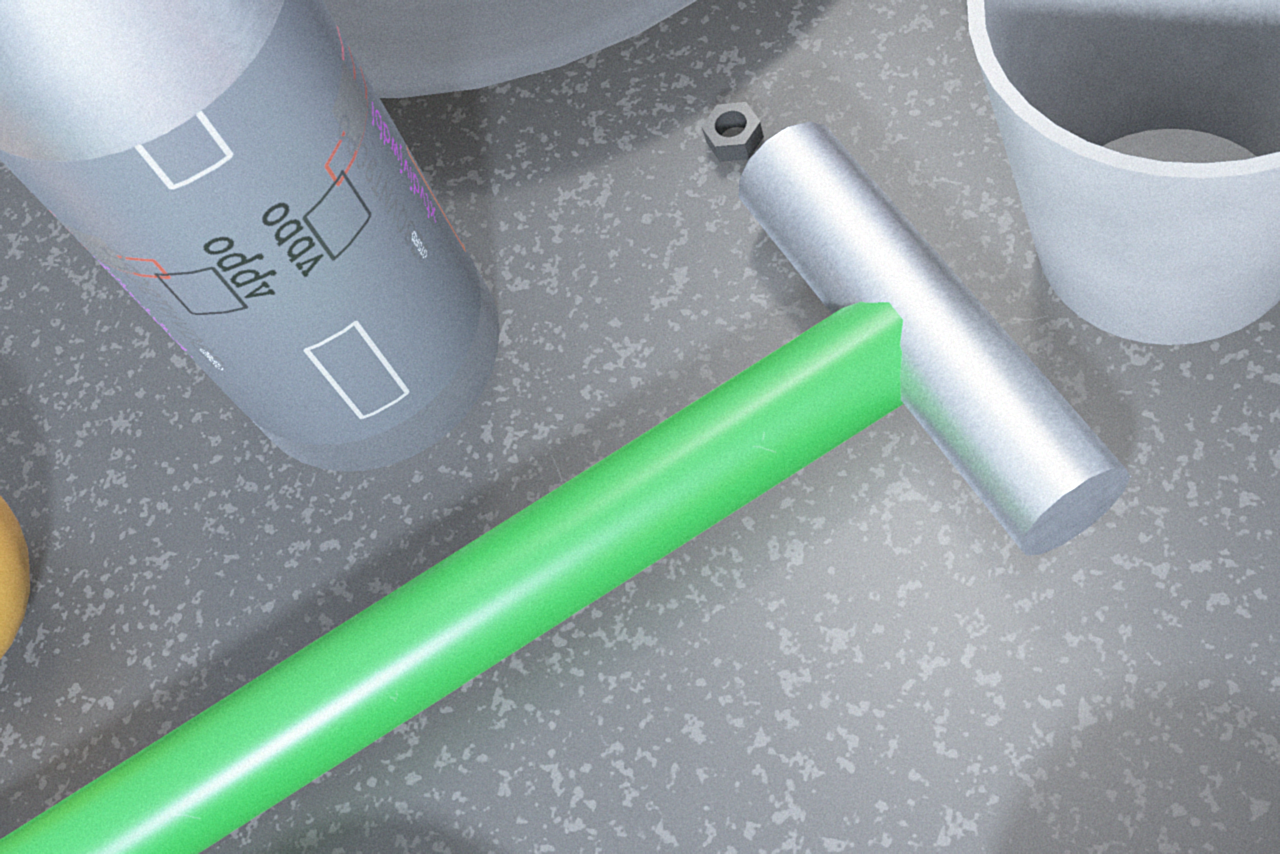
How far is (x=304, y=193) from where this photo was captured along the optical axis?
11.72 inches

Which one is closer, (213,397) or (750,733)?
(750,733)

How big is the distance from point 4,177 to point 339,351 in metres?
0.173

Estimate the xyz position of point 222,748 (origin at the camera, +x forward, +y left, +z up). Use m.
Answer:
(0.326, 0.086, -0.066)

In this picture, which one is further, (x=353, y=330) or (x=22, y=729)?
(x=22, y=729)

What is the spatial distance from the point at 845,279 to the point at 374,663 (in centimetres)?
13.0

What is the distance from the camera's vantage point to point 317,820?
0.342 meters

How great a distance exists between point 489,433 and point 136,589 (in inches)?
3.65

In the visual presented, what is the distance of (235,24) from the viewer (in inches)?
10.43

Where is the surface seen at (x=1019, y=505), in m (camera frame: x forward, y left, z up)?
(0.316, -0.076, -0.016)

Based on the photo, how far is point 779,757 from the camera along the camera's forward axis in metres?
0.326

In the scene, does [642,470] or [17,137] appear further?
[642,470]

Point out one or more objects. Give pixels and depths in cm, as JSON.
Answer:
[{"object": "nut", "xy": [730, 120], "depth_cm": 39.8}]

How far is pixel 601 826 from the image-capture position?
0.327 metres

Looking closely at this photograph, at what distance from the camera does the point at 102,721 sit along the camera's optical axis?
14.34 inches

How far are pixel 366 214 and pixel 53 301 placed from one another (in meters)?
0.151

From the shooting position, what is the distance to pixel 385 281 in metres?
0.330

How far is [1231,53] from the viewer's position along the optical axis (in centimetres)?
34.5
